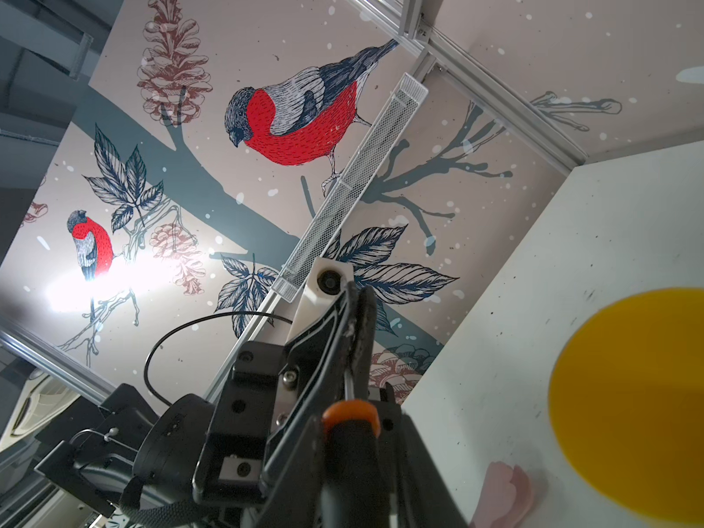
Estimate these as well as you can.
Question: what depth is the screwdriver at pixel (352, 438) at
Answer: From the viewpoint of this photo, the screwdriver at pixel (352, 438) is 8.6 cm away.

Question: If I'm looking through this camera, how far away is the surface at (400, 300)?
Answer: The surface at (400, 300) has a depth from the camera of 68.7 cm.

Question: Say how far the screwdriver at pixel (352, 438) is from the surface at (275, 506).
Answer: The actual distance between the screwdriver at pixel (352, 438) and the surface at (275, 506) is close to 2.9 cm.

Question: Work out which of the surface at (460, 340) and the surface at (410, 384) is closer to the camera.
Answer: Depth-wise, of the surface at (460, 340) and the surface at (410, 384), the nearer is the surface at (460, 340).

Question: Quick one: depth of the surface at (419, 153)?
Answer: The surface at (419, 153) sits 63.1 cm from the camera.

Question: Range to the surface at (313, 100)?
Answer: The estimated depth of the surface at (313, 100) from the camera is 63.1 cm.

Question: Can you tell how far the surface at (275, 506) is from the camera?
Answer: The distance from the camera to the surface at (275, 506) is 6.2 cm.

Question: Could you estimate how far the surface at (340, 219) is from the camera?
Answer: The surface at (340, 219) lies at roughly 61.3 cm from the camera.

